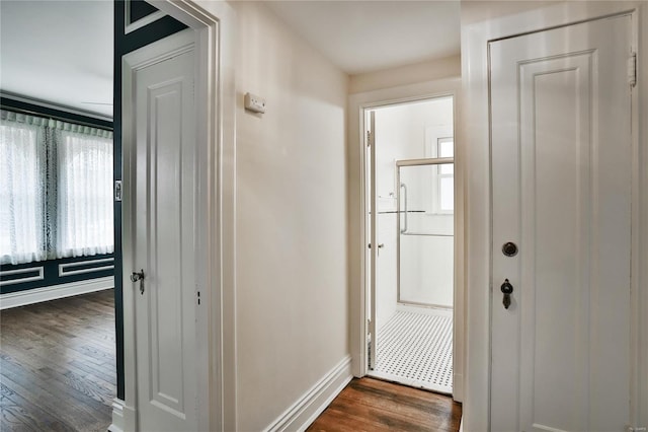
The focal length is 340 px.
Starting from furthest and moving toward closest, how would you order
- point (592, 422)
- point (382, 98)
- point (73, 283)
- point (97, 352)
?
point (73, 283)
point (97, 352)
point (382, 98)
point (592, 422)

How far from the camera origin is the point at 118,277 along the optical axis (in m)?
2.00

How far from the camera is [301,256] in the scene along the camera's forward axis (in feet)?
6.94

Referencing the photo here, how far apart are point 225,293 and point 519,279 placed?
1325 millimetres

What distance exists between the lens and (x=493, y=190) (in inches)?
62.3

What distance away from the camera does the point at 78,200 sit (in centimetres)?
495

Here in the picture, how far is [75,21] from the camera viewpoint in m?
2.59

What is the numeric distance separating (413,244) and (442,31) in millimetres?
2792

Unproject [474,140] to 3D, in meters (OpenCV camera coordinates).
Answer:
(0.71, -0.35, 1.61)

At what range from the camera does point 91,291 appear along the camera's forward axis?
5.24 metres

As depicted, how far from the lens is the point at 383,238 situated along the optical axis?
146 inches

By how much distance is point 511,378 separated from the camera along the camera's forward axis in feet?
5.18

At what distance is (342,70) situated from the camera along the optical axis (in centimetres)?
261

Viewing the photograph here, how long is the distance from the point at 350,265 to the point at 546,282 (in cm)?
146

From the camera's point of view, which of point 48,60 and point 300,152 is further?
point 48,60

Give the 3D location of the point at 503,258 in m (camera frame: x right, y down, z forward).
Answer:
(0.83, 0.19, 1.58)

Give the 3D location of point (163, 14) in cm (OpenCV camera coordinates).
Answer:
(-80, -100, 170)

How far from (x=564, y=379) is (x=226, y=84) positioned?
196 cm

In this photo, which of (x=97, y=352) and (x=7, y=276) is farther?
(x=7, y=276)

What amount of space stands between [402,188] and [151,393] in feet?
11.0

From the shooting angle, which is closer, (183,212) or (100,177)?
(183,212)

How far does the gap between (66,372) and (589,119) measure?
3790 millimetres

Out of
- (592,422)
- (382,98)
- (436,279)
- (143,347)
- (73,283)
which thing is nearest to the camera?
(592,422)
